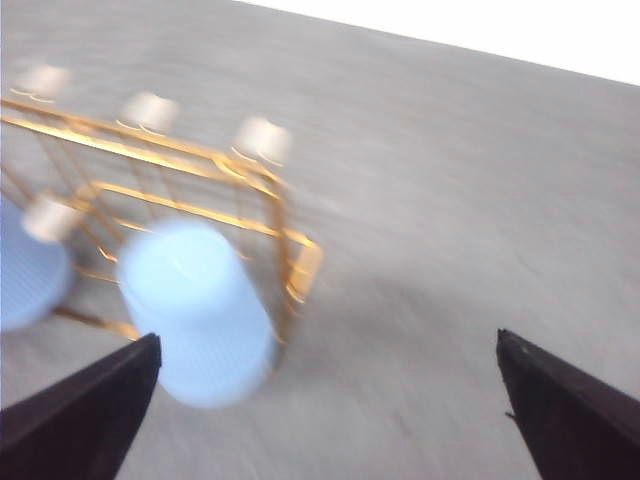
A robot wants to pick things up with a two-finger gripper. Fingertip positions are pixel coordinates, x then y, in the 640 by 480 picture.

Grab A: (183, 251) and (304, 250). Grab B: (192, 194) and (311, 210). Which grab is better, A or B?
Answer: B

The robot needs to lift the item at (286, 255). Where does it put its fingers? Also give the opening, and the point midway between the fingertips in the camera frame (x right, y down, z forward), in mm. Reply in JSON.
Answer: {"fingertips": [[251, 251], [278, 169]], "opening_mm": 56, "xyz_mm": [-35, -17, 251]}

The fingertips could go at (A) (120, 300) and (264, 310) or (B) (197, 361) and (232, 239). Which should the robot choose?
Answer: A

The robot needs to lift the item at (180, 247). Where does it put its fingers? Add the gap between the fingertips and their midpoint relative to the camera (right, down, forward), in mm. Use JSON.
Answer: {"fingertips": [[130, 339], [254, 269]], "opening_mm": 73, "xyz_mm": [-73, 35, 247]}

